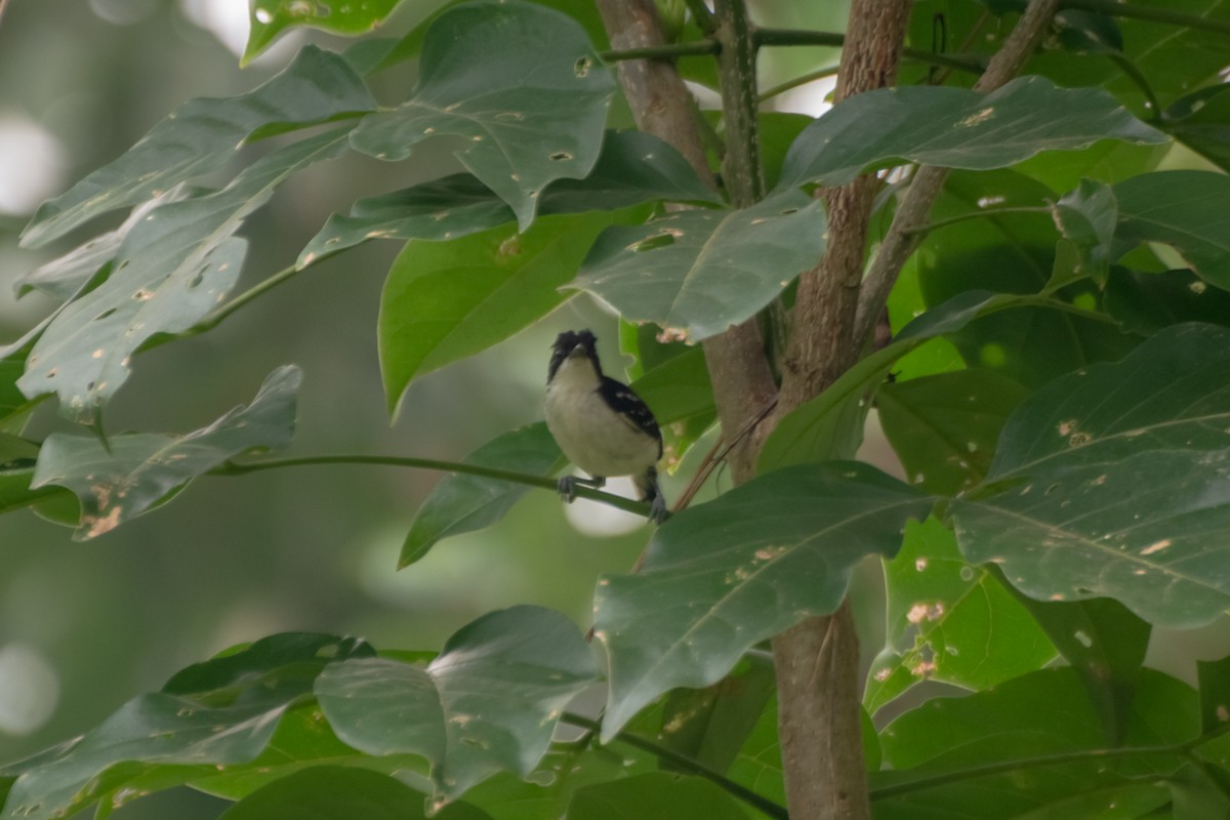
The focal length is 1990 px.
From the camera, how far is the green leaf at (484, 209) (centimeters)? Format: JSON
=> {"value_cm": 82.8}
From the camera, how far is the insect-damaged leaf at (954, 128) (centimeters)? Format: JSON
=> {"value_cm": 81.6}
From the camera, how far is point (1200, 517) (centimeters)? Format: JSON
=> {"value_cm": 73.6}
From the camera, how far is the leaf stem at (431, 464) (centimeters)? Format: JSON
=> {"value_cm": 93.1}
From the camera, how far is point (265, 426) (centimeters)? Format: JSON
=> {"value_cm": 90.2}
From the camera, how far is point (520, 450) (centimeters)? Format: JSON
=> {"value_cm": 113.4}
